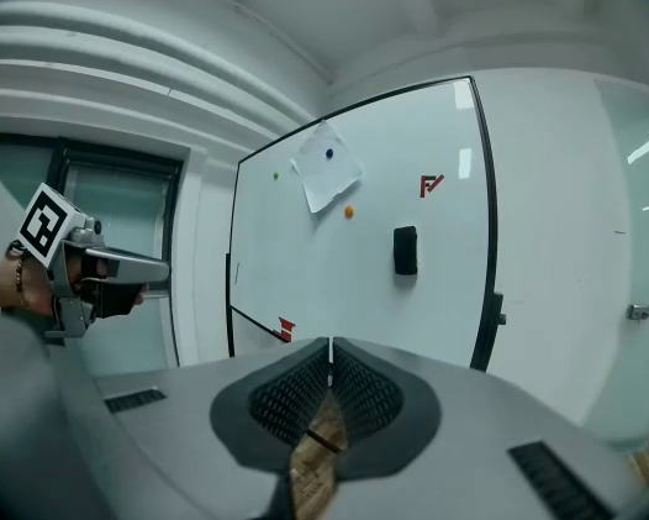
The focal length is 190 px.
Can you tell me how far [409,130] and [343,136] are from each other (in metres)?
0.225

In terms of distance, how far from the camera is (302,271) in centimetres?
67.1

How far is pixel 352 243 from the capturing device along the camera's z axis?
542 millimetres

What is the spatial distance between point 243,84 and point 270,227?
76.6cm

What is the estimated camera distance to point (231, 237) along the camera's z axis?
1.049 meters

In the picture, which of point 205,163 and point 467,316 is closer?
point 467,316

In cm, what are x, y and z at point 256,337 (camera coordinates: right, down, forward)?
(-58.1, 66.8, 150.1)

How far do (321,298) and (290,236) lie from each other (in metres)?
0.266

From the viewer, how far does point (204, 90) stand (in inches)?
26.12

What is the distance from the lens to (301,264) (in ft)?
2.217

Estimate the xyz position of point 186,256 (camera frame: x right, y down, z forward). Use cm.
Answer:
(-85.8, -0.9, 102.0)

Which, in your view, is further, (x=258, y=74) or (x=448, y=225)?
(x=258, y=74)

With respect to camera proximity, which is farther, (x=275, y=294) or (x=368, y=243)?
(x=275, y=294)

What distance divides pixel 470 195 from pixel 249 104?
4.035 feet

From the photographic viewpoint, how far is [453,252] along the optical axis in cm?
37.5

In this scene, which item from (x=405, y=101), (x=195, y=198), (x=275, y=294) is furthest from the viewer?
(x=195, y=198)

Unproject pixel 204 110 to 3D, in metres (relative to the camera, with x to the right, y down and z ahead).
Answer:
(-0.767, -0.915, 0.840)

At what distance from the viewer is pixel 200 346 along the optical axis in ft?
3.740

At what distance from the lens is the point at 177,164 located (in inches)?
40.84

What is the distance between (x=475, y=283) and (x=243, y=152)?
1522 millimetres

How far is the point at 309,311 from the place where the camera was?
2.153 ft

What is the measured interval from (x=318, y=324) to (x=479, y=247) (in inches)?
20.51

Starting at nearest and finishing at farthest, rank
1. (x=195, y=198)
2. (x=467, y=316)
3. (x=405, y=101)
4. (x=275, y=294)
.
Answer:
(x=467, y=316) < (x=405, y=101) < (x=275, y=294) < (x=195, y=198)
